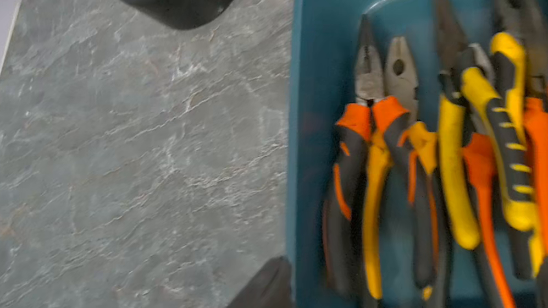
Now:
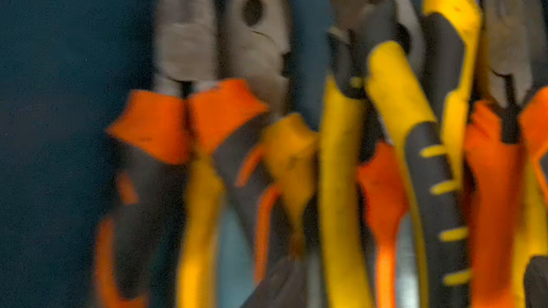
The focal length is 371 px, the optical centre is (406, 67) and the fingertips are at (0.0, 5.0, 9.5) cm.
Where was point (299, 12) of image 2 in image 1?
[422, 71]
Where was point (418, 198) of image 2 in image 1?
[494, 130]
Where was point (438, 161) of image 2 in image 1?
[503, 113]
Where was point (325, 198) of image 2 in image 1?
[444, 162]
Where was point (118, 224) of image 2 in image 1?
[342, 166]
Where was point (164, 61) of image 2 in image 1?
[359, 91]
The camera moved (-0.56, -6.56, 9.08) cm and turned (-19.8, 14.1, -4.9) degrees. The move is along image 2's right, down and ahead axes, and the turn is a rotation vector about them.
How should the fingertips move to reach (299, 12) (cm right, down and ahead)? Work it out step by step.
Same point in image 1: (422, 71)
Lens distortion: small
With the camera's turn undone = (422, 71) rotated by (19.8, -14.1, 4.9) degrees = (332, -67)
Disparity in y = -67 − 12 = -79 px
Pixels from centre = -67 − 67 = -134 px
Depth = (focal length × move down − pixels from centre × move ahead) / disparity = (371 × (-6.56) − (-134) × 9.08) / (-79) = (-2433.76 − (-1216.72)) / (-79) = -1217.04 / (-79) = 15.4 cm
Right of the camera ≈ -4.4 cm
Down from the camera ≈ -2.1 cm
Offset = (right, down, depth) − fingertips = (-4.4, -2.1, 15.4) − (0.0, 5.0, 9.5) = (-4.4, -7.1, 5.9) cm
Between the fingers? no
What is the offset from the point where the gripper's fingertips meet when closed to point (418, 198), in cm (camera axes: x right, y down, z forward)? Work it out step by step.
Same point in image 1: (494, 130)
Lens distortion: small
With the camera's turn undone = (494, 130) rotated by (19.8, -14.1, 4.9) degrees = (400, 3)
Disparity in y = 3 − 198 = -195 px
Pixels from centre = 3 − 67 = -64 px
Depth = (focal length × move down − pixels from centre × move ahead) / disparity = (371 × (-6.56) − (-64) × 9.08) / (-195) = (-2433.76 − (-581.12)) / (-195) = -1852.64 / (-195) = 9.5 cm
Right of the camera ≈ 0.3 cm
Down from the camera ≈ 3.1 cm
Offset = (right, down, depth) − fingertips = (0.3, 3.1, 9.5) − (0.0, 5.0, 9.5) = (0.3, -1.9, 0.0) cm
Between the fingers? maybe
